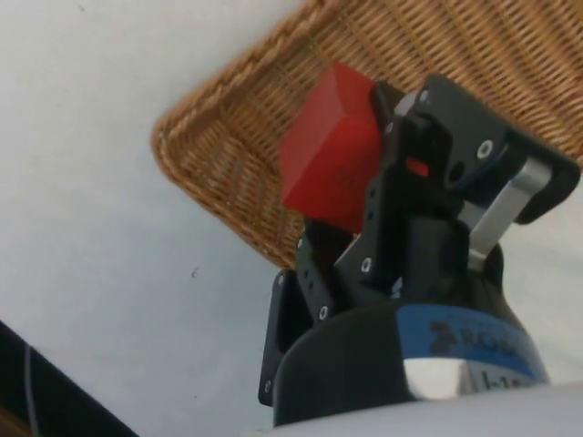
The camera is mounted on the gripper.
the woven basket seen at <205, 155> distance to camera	38 cm.
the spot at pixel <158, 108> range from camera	41 cm.
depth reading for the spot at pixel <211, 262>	51 cm.
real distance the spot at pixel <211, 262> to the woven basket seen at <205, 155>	15 cm.
